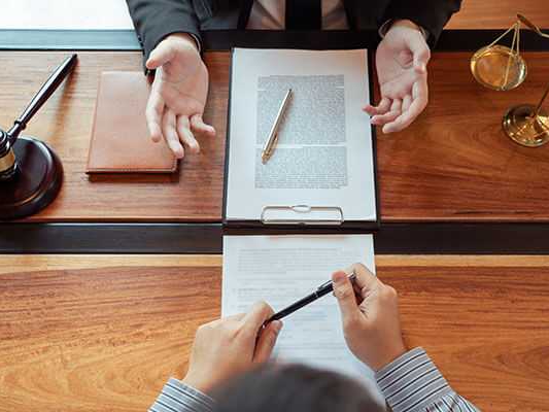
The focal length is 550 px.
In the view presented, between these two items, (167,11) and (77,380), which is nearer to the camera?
(77,380)

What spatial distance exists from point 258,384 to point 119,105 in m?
0.64

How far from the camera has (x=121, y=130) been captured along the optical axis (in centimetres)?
95

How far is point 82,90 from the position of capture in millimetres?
1003

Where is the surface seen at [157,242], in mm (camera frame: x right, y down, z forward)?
(-190, 59, 882)

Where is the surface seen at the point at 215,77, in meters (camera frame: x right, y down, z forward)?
(-0.11, -0.24, 1.01)

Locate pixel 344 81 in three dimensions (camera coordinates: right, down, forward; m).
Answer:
(0.13, -0.23, 1.00)

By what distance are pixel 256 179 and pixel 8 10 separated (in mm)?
705

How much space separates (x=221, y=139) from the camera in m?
0.95

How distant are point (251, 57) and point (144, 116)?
0.76 feet

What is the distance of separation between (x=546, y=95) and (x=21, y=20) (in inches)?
41.1

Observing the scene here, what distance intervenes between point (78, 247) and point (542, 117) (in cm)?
82

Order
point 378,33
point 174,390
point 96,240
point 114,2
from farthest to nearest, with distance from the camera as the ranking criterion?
point 114,2, point 378,33, point 96,240, point 174,390

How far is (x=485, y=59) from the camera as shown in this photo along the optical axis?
987 millimetres

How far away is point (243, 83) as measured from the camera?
1.00 meters

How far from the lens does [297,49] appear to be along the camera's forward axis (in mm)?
1030

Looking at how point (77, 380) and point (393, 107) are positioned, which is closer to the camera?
point (77, 380)

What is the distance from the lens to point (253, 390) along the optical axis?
48cm

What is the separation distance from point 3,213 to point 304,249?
492mm

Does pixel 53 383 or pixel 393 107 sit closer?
pixel 53 383

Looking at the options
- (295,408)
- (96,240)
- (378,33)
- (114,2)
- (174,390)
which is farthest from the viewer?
(114,2)

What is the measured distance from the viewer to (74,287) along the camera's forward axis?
2.80ft

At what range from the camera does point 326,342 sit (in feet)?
2.65
